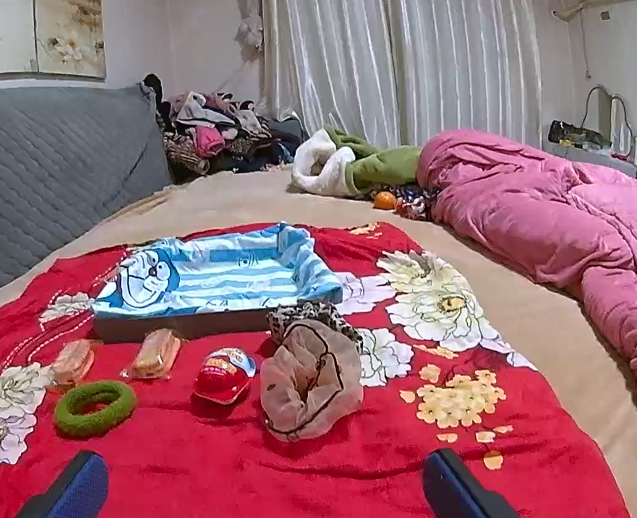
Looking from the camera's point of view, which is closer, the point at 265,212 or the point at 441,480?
the point at 441,480

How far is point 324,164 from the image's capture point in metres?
1.390

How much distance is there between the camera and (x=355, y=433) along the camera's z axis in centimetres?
28.6

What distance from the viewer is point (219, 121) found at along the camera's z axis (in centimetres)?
208.9

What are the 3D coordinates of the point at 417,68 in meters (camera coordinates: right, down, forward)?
(0.771, -1.473, 2.571)

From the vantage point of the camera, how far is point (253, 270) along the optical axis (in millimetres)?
634

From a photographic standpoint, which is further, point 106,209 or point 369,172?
point 106,209

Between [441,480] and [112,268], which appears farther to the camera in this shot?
[112,268]

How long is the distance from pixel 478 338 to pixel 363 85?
101.72 inches

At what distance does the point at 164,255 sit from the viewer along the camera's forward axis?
0.643 metres

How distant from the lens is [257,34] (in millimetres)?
2501

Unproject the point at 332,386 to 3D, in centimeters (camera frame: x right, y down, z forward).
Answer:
(1.2, 10.0, 28.9)

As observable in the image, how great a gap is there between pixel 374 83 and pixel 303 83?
505mm

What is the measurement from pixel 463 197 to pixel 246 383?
0.703m

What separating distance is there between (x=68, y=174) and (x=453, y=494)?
4.546 ft

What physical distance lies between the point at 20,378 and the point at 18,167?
838 mm

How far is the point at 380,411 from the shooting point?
0.308 metres

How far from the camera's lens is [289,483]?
0.235 meters

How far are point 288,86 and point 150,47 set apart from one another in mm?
1031

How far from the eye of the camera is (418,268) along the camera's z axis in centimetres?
63.2

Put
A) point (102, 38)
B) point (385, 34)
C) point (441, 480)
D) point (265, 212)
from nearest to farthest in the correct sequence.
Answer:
point (441, 480)
point (265, 212)
point (102, 38)
point (385, 34)

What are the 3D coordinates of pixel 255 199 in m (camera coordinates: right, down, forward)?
(-0.205, -0.201, 1.245)

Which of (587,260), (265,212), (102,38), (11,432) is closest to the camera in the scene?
(11,432)
